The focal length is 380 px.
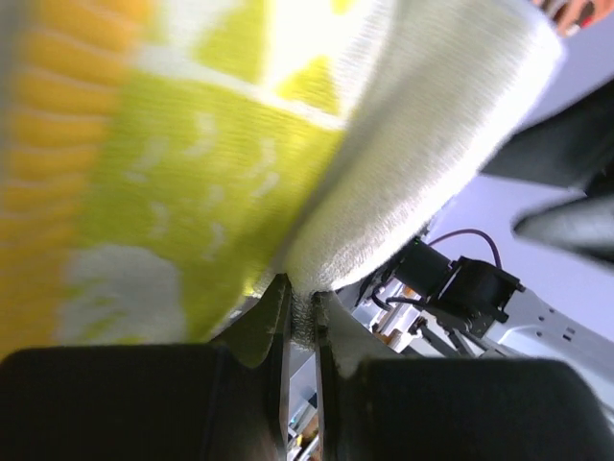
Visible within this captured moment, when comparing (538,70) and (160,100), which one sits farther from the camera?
(538,70)

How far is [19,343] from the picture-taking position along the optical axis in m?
0.076

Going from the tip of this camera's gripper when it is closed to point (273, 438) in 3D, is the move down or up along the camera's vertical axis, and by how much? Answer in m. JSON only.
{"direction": "down", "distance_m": 0.020}

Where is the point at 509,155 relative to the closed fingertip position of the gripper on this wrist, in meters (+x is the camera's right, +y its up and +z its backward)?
(0.098, 0.057, -0.028)

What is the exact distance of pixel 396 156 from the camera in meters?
0.120

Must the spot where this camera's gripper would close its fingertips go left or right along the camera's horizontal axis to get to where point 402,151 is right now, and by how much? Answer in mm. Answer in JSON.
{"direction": "right", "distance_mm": 32}

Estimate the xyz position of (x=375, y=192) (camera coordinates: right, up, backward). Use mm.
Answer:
(22, 13, -122)

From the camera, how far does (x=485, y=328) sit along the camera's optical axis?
1.409 ft

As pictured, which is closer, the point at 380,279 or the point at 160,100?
the point at 160,100

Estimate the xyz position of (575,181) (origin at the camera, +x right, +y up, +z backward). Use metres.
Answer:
(0.141, 0.028, -0.196)

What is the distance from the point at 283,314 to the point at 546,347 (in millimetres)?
415

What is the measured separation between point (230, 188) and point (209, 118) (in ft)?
0.073

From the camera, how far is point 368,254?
126 mm

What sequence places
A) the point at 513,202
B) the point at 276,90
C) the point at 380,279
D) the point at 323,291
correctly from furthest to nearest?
1. the point at 513,202
2. the point at 380,279
3. the point at 323,291
4. the point at 276,90

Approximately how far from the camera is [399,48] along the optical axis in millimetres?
113

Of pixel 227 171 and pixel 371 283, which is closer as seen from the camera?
pixel 227 171

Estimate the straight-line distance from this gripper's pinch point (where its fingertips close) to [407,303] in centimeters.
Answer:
39.1

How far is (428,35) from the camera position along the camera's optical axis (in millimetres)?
110

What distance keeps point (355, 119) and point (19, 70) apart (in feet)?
0.294

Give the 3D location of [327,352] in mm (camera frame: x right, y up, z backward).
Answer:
(4, -23, -73)

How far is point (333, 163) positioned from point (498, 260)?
737 millimetres

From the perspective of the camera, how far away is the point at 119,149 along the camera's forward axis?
0.071 m

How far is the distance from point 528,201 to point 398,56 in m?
0.686

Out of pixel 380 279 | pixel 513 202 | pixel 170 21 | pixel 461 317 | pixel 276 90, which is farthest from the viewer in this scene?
pixel 513 202

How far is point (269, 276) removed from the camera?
0.144 meters

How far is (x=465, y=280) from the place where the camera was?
1.481ft

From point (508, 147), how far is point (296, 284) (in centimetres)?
12.3
